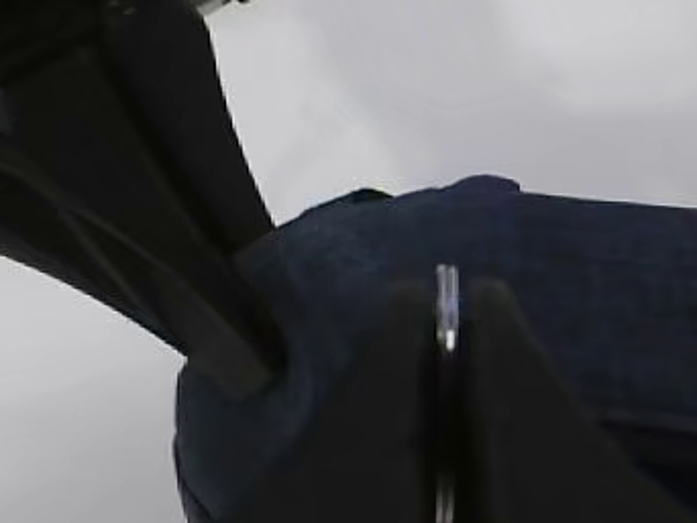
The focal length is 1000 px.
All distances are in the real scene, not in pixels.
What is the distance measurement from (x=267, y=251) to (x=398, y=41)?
0.318 m

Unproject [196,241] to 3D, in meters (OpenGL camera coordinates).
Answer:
(-0.032, 0.005, -0.221)

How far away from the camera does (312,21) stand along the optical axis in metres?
0.529

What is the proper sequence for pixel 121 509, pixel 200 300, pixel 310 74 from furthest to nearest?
pixel 310 74 > pixel 121 509 > pixel 200 300

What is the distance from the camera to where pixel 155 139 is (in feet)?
0.732

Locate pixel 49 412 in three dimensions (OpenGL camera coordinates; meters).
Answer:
(-0.111, -0.055, -0.403)

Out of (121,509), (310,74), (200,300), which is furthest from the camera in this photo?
(310,74)

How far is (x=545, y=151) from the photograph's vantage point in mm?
474

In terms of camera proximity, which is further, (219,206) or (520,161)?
(520,161)

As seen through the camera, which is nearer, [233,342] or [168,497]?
[233,342]

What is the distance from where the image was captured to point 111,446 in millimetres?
393

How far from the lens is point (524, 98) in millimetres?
493

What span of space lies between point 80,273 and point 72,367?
18.5cm

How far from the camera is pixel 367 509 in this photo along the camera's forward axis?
0.253 feet

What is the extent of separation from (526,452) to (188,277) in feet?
0.476

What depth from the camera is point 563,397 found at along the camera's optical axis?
3.60 inches

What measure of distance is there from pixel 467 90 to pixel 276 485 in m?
0.434

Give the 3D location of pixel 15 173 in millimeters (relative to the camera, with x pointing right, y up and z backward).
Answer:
(-69, 19, -217)

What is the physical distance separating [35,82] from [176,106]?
2.9 cm

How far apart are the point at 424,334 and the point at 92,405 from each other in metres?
0.320

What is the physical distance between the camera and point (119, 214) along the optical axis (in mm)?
215

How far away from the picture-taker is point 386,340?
0.104 m

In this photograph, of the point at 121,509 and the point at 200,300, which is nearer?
the point at 200,300
